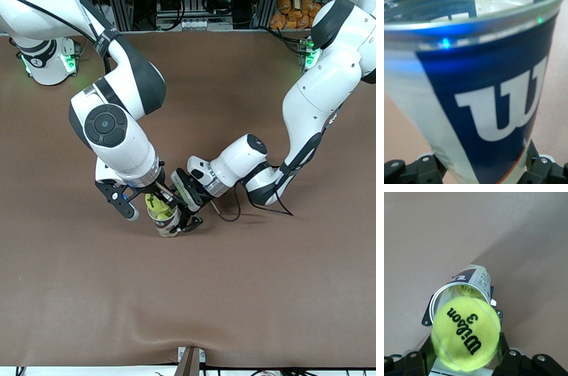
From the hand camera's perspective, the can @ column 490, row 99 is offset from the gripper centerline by 69 millimetres up.
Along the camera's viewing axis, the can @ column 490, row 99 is 57 millimetres out.
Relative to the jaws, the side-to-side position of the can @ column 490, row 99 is 7 millimetres to the right.
